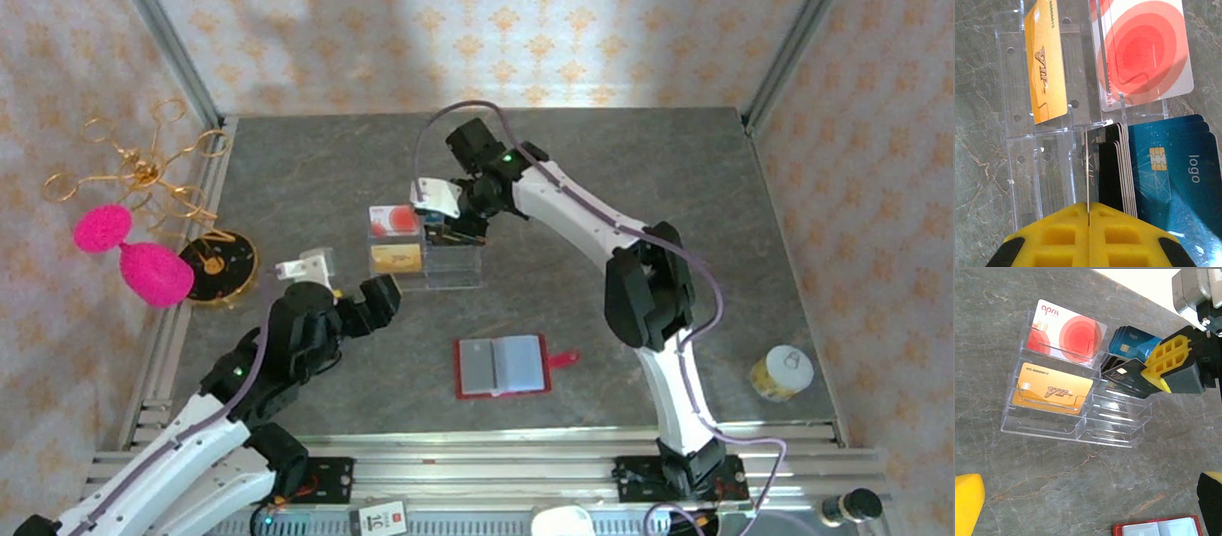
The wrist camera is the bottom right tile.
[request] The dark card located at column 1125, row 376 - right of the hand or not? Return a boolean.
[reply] True
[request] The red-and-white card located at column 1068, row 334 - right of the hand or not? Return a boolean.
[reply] False
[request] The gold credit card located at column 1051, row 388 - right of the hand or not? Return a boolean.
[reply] False
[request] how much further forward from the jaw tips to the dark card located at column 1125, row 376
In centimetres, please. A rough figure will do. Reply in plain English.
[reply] To be level with the dark card located at column 1125, row 376, the gripper must still advance 19 cm.
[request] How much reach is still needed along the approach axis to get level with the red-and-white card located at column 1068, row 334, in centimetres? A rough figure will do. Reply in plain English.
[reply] Counting only the direction the gripper points, the red-and-white card located at column 1068, row 334 is ahead of the jaw tips by 19 cm.
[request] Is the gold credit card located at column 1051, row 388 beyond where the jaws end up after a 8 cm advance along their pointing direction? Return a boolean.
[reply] True
